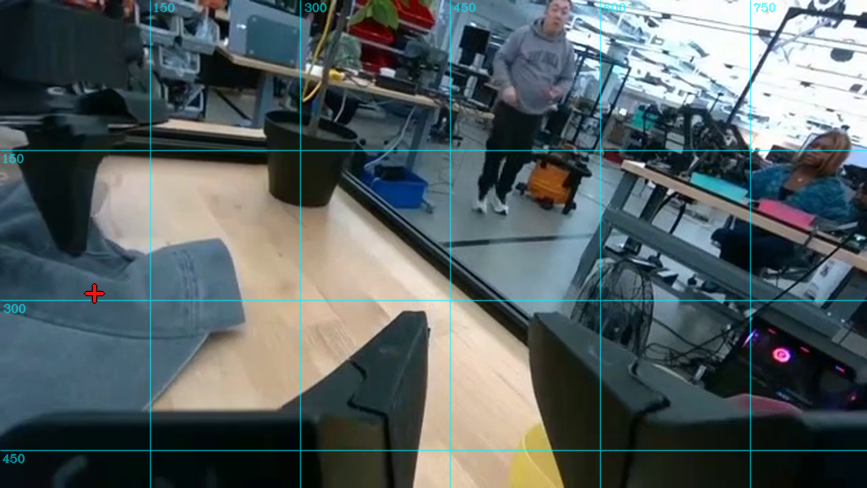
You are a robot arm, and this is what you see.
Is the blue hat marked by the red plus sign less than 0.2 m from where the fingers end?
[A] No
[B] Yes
A
